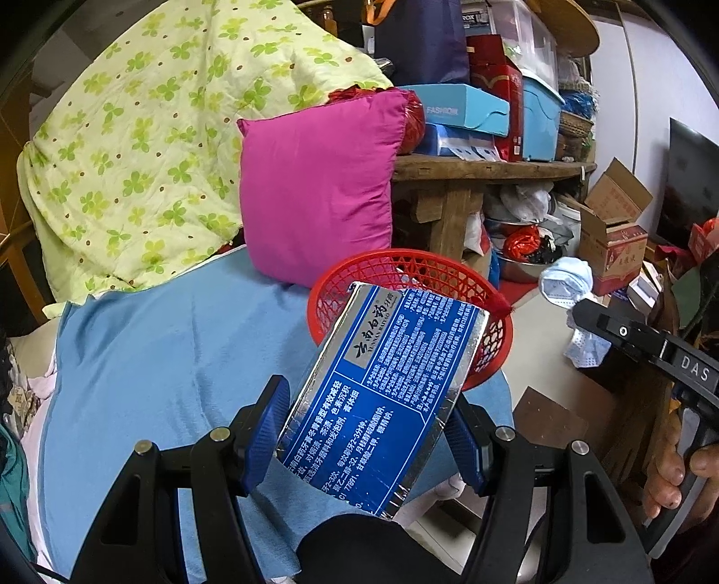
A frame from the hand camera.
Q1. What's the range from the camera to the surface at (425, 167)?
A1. 0.467m.

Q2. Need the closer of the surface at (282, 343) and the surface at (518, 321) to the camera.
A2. The surface at (282, 343).

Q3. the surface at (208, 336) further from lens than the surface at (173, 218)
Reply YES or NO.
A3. NO.

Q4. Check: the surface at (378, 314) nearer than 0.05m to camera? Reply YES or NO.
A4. NO.

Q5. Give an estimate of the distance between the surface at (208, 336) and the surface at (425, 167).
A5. 0.525m.

